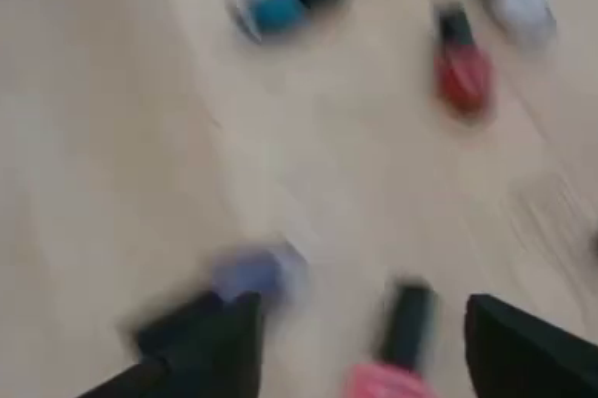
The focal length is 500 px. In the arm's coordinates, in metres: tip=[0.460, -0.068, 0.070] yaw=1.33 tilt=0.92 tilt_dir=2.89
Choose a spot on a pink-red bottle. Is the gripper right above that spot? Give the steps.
Pink-red bottle: pixel (386, 392)
Where the gripper would land: (344, 385)
Offset right in the image ≈ 0.013 m
Offset up in the image ≈ -0.005 m
Image right, in the arm's axes = (cos(yaw), sin(yaw)) = (cos(1.33), sin(1.33)) = (0.238, 0.971)
Image up, in the arm's axes = (-sin(yaw), cos(yaw)) = (-0.971, 0.238)
Move = offset right * image right + offset up * image up = 0.013 * (0.238, 0.971) + (-0.005) * (-0.971, 0.238) = (0.008, 0.011) m
Target = tip + move = (0.460, -0.068) + (0.008, 0.011) = (0.468, -0.057) m
Distance to move = sqrt(0.008^2 + 0.011^2) = 0.014 m
Lined up (within 0.02 m)? 0.014 < 0.02, so yes
